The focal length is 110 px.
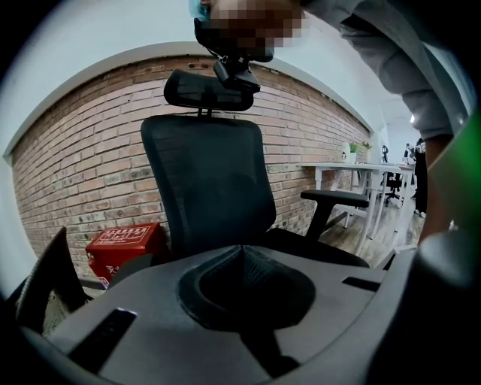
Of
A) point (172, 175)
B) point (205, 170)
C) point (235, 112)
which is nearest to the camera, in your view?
point (172, 175)

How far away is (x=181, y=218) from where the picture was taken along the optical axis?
0.35 meters

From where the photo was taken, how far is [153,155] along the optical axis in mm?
332

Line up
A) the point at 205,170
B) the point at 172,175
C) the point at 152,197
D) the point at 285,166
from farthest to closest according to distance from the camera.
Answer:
1. the point at 285,166
2. the point at 152,197
3. the point at 205,170
4. the point at 172,175

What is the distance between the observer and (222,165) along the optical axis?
0.46 meters

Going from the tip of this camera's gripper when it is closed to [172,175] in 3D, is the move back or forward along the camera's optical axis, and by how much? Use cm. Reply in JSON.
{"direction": "forward", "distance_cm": 25.4}

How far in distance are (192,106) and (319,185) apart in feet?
2.90

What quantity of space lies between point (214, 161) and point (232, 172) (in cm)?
8.4

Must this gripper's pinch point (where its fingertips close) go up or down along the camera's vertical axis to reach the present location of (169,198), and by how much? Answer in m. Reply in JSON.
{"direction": "up", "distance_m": 0.034}

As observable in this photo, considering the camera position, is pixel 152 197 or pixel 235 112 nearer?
pixel 152 197

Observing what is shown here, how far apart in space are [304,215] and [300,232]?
0.17 metres

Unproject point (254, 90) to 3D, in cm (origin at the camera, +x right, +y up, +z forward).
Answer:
(6.2, 47.6, 41.7)

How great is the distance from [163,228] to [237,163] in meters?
0.53

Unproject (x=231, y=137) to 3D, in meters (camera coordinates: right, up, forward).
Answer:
(-0.046, 0.260, 0.494)

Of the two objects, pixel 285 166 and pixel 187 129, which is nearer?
pixel 187 129

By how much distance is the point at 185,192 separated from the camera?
0.38 meters

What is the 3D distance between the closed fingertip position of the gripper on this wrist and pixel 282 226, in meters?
0.84

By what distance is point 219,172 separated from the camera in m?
0.45

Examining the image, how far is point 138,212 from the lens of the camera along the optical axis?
0.48m

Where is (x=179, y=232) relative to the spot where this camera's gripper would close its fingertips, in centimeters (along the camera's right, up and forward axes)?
(-20.7, -7.5, 21.9)

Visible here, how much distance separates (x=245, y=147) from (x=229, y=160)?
11.3 cm

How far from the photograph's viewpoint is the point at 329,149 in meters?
0.94

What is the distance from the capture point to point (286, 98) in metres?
0.67

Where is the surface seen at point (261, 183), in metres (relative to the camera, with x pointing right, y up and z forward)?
(0.100, 0.048, 0.535)

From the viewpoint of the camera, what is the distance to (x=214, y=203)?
42.3 centimetres

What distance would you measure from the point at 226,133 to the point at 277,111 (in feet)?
1.52

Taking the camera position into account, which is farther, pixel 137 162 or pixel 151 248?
pixel 137 162
